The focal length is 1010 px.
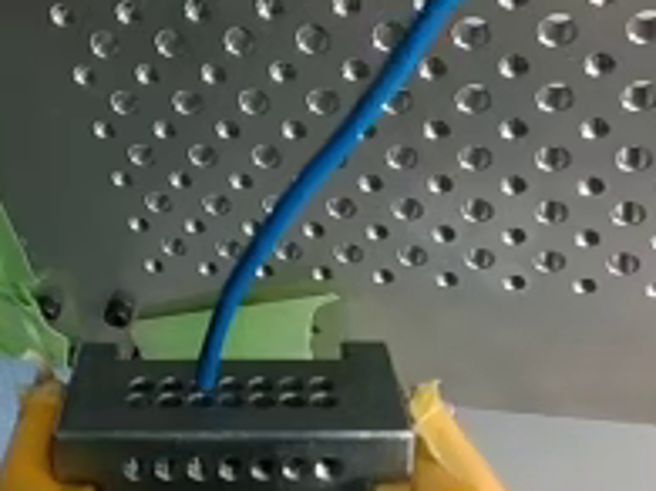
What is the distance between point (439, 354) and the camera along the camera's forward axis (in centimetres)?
36.2

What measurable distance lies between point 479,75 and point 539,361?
0.121 m

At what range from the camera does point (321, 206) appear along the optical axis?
1.052 ft

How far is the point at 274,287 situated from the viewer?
0.353m

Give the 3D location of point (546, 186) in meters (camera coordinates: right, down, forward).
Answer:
(0.062, -0.017, 0.298)

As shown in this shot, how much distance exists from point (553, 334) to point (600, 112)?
0.093 meters

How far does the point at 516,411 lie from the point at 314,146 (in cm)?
13.8

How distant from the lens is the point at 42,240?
35.8 cm

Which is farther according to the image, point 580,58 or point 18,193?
point 18,193

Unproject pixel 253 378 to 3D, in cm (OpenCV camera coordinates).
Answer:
(-0.9, 1.6, 12.4)

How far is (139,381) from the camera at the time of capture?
122 millimetres

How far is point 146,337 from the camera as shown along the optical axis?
38.7cm

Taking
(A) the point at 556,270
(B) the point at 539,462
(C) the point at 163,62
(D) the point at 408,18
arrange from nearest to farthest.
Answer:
1. (D) the point at 408,18
2. (C) the point at 163,62
3. (A) the point at 556,270
4. (B) the point at 539,462

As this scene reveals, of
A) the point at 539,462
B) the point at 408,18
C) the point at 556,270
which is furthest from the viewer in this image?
the point at 539,462

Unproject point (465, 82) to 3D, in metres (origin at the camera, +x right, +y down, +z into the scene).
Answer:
(0.036, -0.043, 0.277)

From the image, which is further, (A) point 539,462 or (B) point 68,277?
(A) point 539,462

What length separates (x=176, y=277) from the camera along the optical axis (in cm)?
35.8

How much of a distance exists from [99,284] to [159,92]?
10.0 cm

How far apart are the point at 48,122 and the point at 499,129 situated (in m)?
0.138

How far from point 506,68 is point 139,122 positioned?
0.356 ft

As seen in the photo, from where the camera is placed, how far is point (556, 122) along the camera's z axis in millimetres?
281

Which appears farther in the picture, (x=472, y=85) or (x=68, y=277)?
(x=68, y=277)

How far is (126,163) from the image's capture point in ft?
1.051
